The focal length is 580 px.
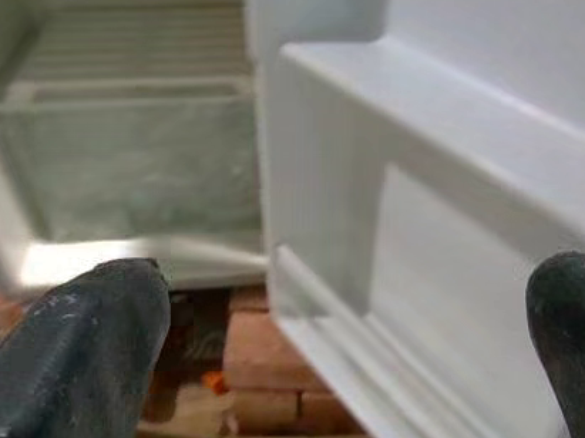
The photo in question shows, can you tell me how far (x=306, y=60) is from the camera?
465mm

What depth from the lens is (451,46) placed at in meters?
0.419

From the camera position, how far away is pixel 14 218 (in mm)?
779

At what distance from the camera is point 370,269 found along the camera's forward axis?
58.0 cm

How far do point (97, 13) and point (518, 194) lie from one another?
29.35 inches

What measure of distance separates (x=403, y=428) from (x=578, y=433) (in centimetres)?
47.0

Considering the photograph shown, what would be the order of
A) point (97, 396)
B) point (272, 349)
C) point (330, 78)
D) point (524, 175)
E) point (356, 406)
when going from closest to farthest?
point (97, 396) < point (524, 175) < point (330, 78) < point (356, 406) < point (272, 349)

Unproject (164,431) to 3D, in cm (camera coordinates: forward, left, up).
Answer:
(83.2, 18.7, -31.0)

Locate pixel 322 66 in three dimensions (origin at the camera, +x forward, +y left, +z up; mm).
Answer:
(456, -23, 117)

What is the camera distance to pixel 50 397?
0.201ft

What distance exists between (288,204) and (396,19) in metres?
0.197

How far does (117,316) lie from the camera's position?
0.079m

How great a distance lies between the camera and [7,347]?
2.67 inches

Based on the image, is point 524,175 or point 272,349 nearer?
point 524,175

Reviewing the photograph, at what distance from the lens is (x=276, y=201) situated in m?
0.566

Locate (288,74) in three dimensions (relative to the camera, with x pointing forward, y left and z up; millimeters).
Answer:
(491, 4, 119)

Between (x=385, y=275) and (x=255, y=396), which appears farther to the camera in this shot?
(x=255, y=396)

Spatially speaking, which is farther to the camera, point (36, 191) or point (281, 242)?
point (36, 191)

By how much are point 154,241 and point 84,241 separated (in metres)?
0.100

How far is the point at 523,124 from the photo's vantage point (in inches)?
14.34

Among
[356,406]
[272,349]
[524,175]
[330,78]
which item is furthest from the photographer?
[272,349]

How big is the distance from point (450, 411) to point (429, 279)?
0.394ft
